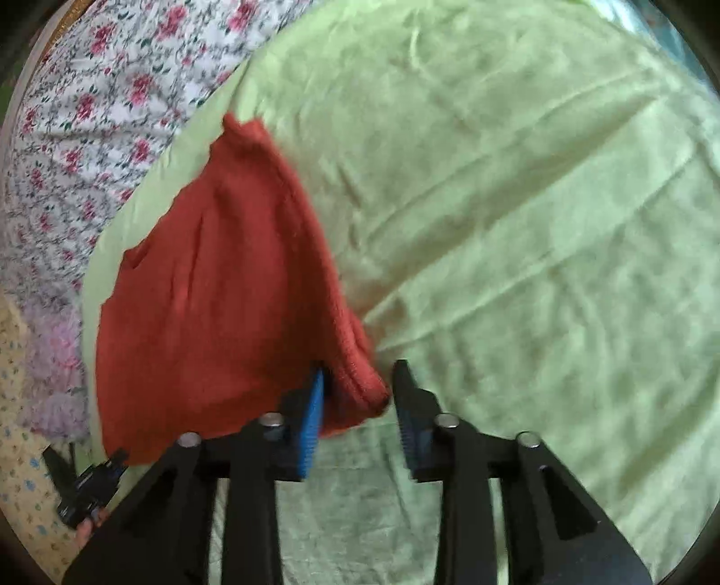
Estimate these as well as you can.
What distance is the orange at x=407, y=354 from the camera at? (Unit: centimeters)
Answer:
I can't see the orange here.
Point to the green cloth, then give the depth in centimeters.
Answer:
x=517, y=225, 9.8 cm
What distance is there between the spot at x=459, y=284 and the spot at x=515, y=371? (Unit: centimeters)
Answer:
About 4.2 cm apart.
